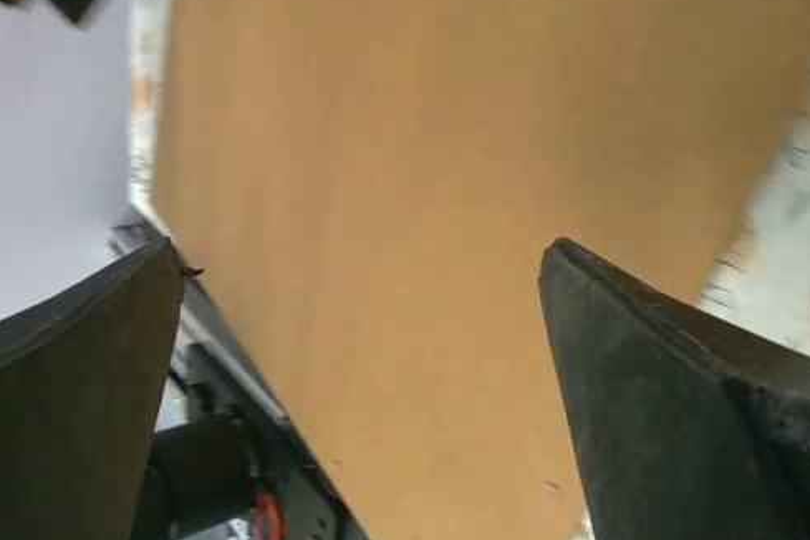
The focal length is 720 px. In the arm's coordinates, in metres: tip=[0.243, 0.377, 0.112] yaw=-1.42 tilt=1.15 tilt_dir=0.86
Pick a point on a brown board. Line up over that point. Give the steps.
Brown board: at (494, 53)
Going straight down, the gripper lands at: (658, 206)
Gap right in the picture ≈ -0.065 m
Gap up in the picture ≈ 0.047 m
Picture right, in the arm's axes = (cos(yaw), sin(yaw)) = (cos(-1.42), sin(-1.42)) = (0.150, -0.989)
Picture up, in the arm's axes = (-sin(yaw), cos(yaw)) = (0.989, 0.150)
Move = gap right × picture right + gap up × picture up = -0.065 × (0.150, -0.989) + 0.047 × (0.989, 0.150) = (0.037, 0.071) m
New position = tip + move = (0.243, 0.377) + (0.037, 0.071) = (0.280, 0.448) m
Length of the move = √(0.037² + 0.071²) = 0.080 m
Lined up before the move (within 0.02 m)? 0.080 ≥ 0.02, so no
